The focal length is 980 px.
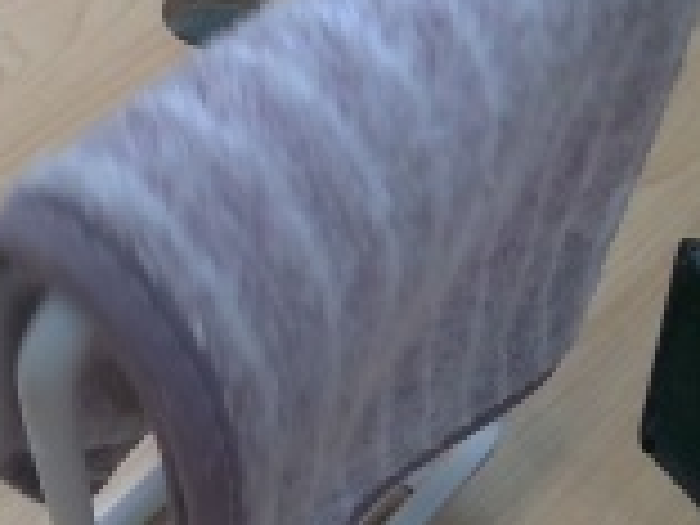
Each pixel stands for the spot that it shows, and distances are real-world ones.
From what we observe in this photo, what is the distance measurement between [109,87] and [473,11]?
0.865ft

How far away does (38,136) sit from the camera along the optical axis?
36.7 centimetres

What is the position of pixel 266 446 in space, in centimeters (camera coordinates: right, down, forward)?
(-1.3, 2.8, 14.7)

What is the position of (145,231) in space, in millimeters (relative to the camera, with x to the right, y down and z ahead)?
(-27, -4, 128)

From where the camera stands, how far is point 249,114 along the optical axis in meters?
0.137

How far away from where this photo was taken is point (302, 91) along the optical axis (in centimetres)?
14.0

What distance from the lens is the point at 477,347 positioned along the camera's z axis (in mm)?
223

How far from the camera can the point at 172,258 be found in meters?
0.129

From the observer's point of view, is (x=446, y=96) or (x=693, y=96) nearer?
(x=446, y=96)

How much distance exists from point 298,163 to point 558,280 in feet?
0.368

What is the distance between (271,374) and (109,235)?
0.104ft

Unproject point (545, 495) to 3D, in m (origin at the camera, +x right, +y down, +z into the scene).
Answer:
(0.058, 0.072, 0.310)

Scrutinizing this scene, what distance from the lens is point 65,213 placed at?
0.415 feet

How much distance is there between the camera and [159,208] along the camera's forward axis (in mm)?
129

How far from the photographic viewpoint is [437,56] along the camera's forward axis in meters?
0.150

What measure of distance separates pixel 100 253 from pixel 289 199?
2.8 centimetres

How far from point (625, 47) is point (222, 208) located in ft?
0.278

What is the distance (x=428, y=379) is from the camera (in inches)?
8.34

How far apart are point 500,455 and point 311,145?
0.199 meters
